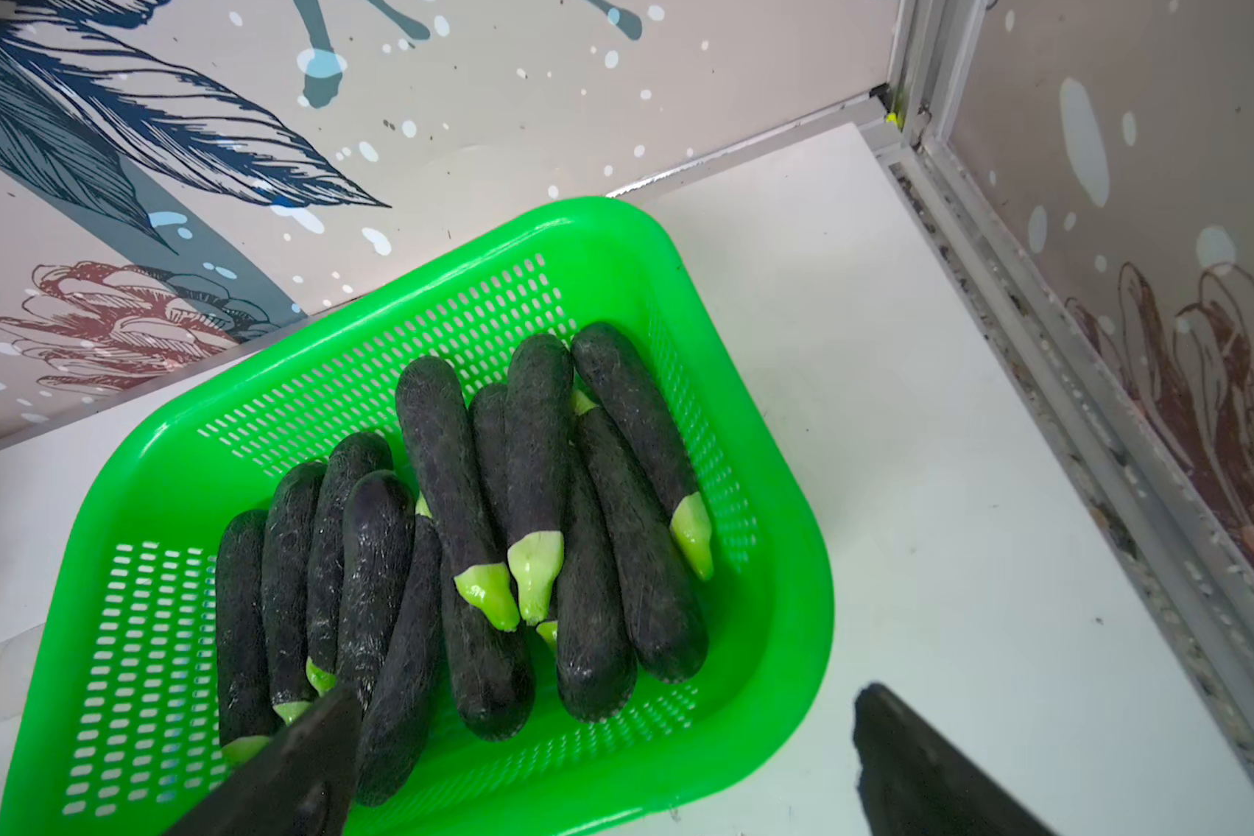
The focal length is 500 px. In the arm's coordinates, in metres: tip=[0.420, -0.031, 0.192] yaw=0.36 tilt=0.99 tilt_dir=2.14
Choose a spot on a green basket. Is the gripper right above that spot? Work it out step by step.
Green basket: pixel (117, 759)
Going straight down, the gripper lands at: (688, 712)
Gap right in the image ≈ -0.298 m
Gap up in the image ≈ -0.022 m
Image right, in the arm's axes = (cos(yaw), sin(yaw)) = (cos(0.36), sin(0.36)) = (0.936, 0.352)
Image up, in the arm's axes = (-sin(yaw), cos(yaw)) = (-0.352, 0.936)
Move = gap right × image right + gap up × image up = -0.298 × (0.936, 0.352) + (-0.022) × (-0.352, 0.936) = (-0.271, -0.125) m
Goal = tip + move = (0.420, -0.031) + (-0.271, -0.125) = (0.149, -0.156) m
Distance to move = √((-0.271)² + (-0.125)²) = 0.298 m
Lined up (within 0.02 m)? 0.298 ≥ 0.02, so no
